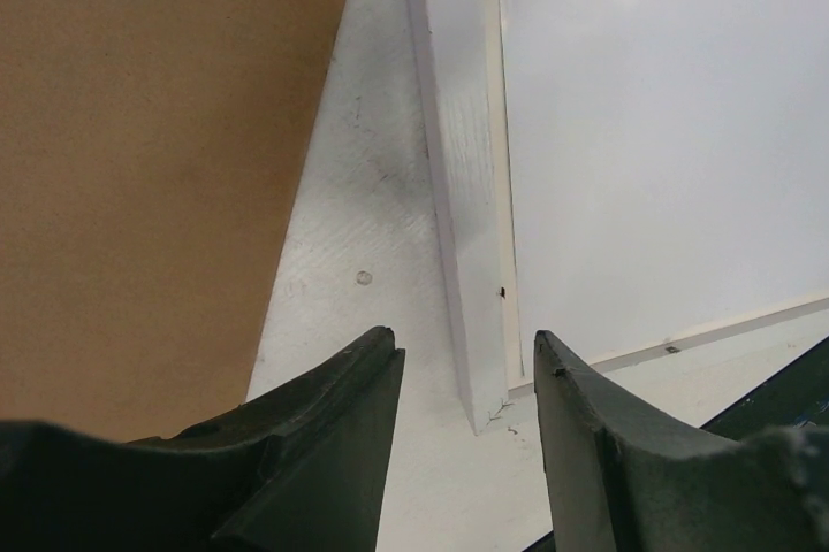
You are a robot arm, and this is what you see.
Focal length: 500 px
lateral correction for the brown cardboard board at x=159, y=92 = Left
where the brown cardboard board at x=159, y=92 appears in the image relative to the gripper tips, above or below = Above
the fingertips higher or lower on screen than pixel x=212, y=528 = Higher
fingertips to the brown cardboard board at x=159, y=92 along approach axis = 6.3 centimetres
